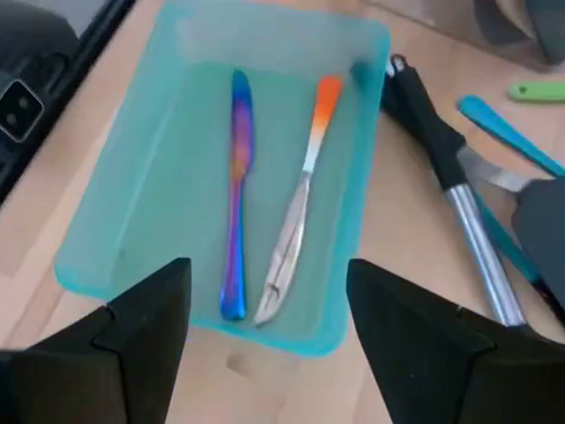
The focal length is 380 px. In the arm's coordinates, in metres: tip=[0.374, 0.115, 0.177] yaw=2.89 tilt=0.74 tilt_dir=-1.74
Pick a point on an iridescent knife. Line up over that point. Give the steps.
Iridescent knife: pixel (238, 187)
Going straight down, the gripper lands at: (270, 327)
Offset right in the image ≈ -0.024 m
Offset up in the image ≈ 0.113 m
Image right, in the arm's axes = (cos(yaw), sin(yaw)) = (cos(2.89), sin(2.89)) = (-0.969, 0.249)
Image up, in the arm's axes = (-sin(yaw), cos(yaw)) = (-0.249, -0.969)
Move = offset right × image right + offset up × image up = -0.024 × (-0.969, 0.249) + 0.113 × (-0.249, -0.969) = (-0.005, -0.115) m
New position = tip + move = (0.374, 0.115) + (-0.005, -0.115) = (0.369, 0.000) m
Length of the move = √((-0.005)² + (-0.115)²) = 0.115 m
Lined up before the move (within 0.02 m)? 0.115 ≥ 0.02, so no
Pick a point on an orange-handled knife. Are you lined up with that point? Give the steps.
Orange-handled knife: pixel (304, 187)
Going straight down, the gripper lands at: (270, 327)
Offset right in the image ≈ 0.031 m
Offset up in the image ≈ 0.112 m
Image right, in the arm's axes = (cos(yaw), sin(yaw)) = (cos(2.89), sin(2.89)) = (-0.969, 0.249)
Image up, in the arm's axes = (-sin(yaw), cos(yaw)) = (-0.249, -0.969)
Move = offset right × image right + offset up × image up = 0.031 × (-0.969, 0.249) + 0.112 × (-0.249, -0.969) = (-0.058, -0.101) m
New position = tip + move = (0.374, 0.115) + (-0.058, -0.101) = (0.316, 0.014) m
Length of the move = √((-0.058)² + (-0.101)²) = 0.116 m
Lined up (within 0.02 m)? 0.116 ≥ 0.02, so no
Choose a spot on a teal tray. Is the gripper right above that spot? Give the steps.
Teal tray: pixel (133, 177)
Going straight down, the gripper lands at: (270, 327)
Offset right in the image ≈ -0.117 m
Offset up in the image ≈ 0.127 m
Image right, in the arm's axes = (cos(yaw), sin(yaw)) = (cos(2.89), sin(2.89)) = (-0.969, 0.249)
Image up, in the arm's axes = (-sin(yaw), cos(yaw)) = (-0.249, -0.969)
Move = offset right × image right + offset up × image up = -0.117 × (-0.969, 0.249) + 0.127 × (-0.249, -0.969) = (0.082, -0.152) m
New position = tip + move = (0.374, 0.115) + (0.082, -0.152) = (0.456, -0.037) m
Length of the move = √(0.082² + (-0.152)²) = 0.173 m
Lined up (within 0.02 m)? 0.173 ≥ 0.02, so no
